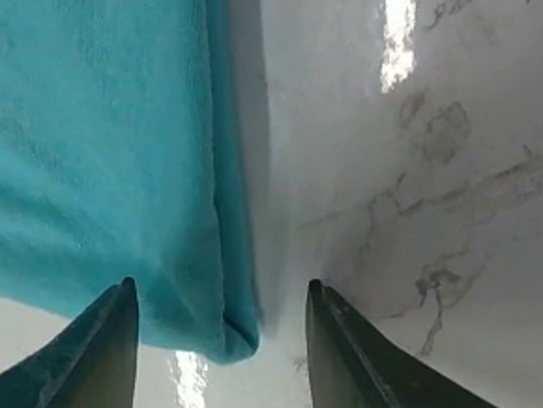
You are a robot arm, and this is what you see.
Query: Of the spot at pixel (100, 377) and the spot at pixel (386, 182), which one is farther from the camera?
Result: spot at pixel (386, 182)
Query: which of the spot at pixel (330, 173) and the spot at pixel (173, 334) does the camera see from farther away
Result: spot at pixel (173, 334)
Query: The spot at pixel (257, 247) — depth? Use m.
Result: 0.156
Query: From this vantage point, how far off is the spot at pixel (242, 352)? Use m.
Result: 0.166
